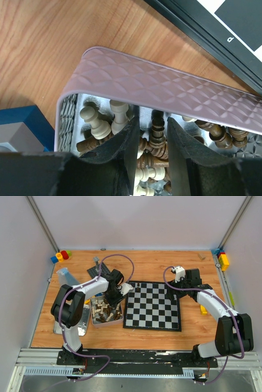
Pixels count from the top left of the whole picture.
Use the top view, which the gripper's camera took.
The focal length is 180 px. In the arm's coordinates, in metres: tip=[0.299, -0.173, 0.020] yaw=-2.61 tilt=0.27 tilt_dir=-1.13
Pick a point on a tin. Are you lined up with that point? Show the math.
Tin: at (174, 91)
Where the gripper would land: (153, 120)
Offset right in the image ≈ 0.011 m
Offset up in the image ≈ 0.045 m
Image right, in the arm's axes = (cos(yaw), sin(yaw)) = (cos(-2.61), sin(-2.61)) = (-0.862, -0.507)
Image up, in the arm's axes = (-sin(yaw), cos(yaw)) = (0.507, -0.862)
Move = offset right * image right + offset up * image up = 0.011 * (-0.862, -0.507) + 0.045 * (0.507, -0.862) = (0.013, -0.044) m
Target = tip + move = (0.299, -0.173) + (0.013, -0.044) = (0.312, -0.217) m
Distance to move = sqrt(0.013^2 + (-0.044)^2) = 0.046 m
Lined up (within 0.02 m)? 0.046 >= 0.02, so no
